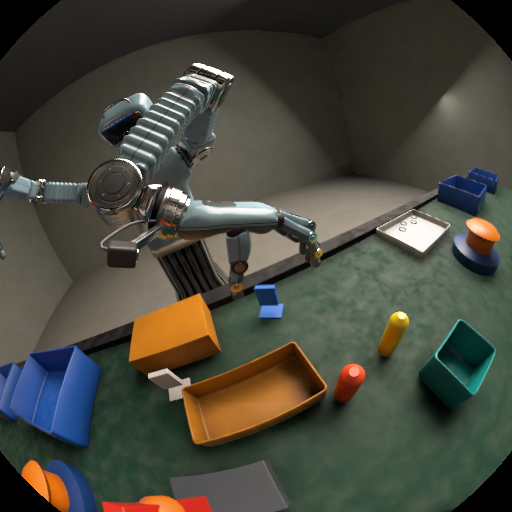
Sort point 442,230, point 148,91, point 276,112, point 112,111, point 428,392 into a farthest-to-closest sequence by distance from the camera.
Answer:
1. point 276,112
2. point 148,91
3. point 442,230
4. point 112,111
5. point 428,392

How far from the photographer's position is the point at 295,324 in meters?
0.40

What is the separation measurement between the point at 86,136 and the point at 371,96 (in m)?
6.42

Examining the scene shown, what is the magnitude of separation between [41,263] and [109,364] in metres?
4.76

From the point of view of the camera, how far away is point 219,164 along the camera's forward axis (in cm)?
373.8

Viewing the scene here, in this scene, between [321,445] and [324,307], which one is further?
[324,307]

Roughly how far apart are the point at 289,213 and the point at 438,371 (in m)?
0.35

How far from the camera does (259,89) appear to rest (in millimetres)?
3188

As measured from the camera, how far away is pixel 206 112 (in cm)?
33.3

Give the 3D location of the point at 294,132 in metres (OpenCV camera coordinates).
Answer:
(0.919, -2.946, 3.919)

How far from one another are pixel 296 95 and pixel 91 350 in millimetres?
5384

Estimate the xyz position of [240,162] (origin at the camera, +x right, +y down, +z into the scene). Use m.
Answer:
(-0.336, -2.030, 3.869)

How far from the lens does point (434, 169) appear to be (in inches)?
98.28

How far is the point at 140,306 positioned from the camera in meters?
1.98

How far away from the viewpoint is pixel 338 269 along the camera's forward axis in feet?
1.69

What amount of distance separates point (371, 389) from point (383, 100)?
17.284 feet

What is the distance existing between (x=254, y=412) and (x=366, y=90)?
570.5 centimetres

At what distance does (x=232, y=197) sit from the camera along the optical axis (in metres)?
4.17

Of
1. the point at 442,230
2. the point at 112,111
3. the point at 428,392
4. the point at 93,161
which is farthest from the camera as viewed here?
the point at 93,161

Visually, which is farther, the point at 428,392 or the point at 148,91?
the point at 148,91

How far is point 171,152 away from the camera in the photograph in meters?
0.51

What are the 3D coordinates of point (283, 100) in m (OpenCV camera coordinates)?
(0.639, -3.612, 3.462)
